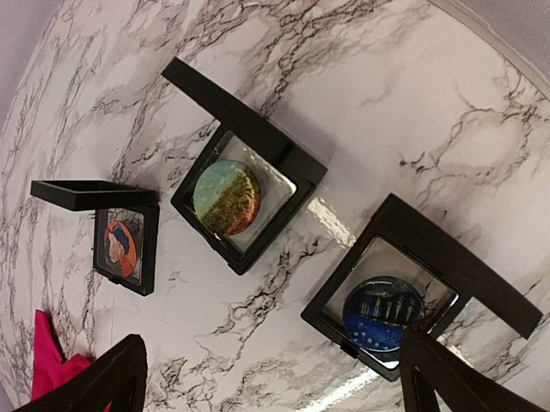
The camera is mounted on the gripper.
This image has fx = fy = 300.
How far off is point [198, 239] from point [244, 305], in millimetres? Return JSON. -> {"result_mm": 53}
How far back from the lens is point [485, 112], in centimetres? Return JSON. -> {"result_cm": 12.7}
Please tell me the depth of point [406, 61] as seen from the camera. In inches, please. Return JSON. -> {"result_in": 5.6}
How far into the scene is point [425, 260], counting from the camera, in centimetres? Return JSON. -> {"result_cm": 7.7}
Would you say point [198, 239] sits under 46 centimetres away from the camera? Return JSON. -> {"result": true}
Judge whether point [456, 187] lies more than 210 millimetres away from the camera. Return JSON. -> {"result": false}
